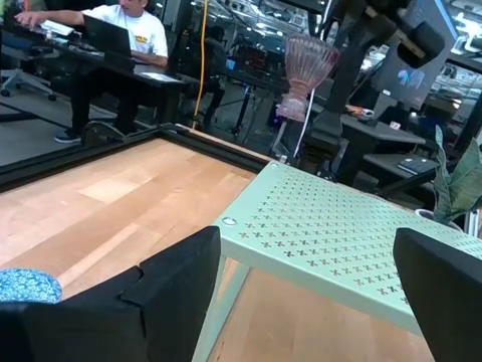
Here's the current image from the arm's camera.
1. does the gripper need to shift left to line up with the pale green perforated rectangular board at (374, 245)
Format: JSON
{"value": false}
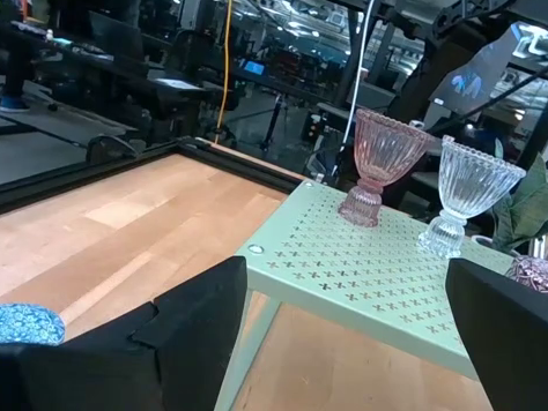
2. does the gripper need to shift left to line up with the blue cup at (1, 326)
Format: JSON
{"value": true}
